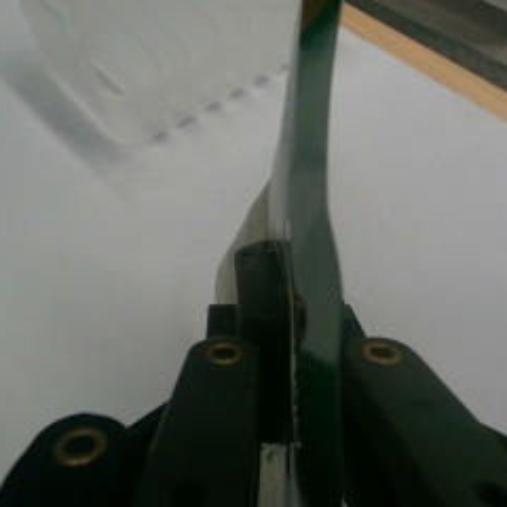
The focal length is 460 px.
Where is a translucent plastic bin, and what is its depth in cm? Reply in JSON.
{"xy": [148, 58], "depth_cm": 28.2}
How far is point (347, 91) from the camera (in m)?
0.36
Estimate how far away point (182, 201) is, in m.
0.30
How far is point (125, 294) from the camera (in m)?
0.27
